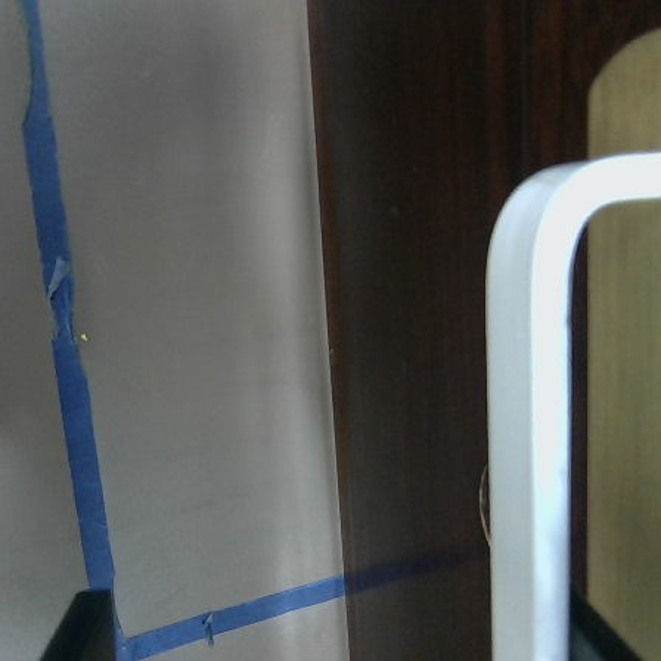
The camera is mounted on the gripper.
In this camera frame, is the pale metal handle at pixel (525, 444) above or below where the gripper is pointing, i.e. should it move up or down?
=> Head up to aim at the pale metal handle at pixel (525, 444).
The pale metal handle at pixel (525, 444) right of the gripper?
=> yes
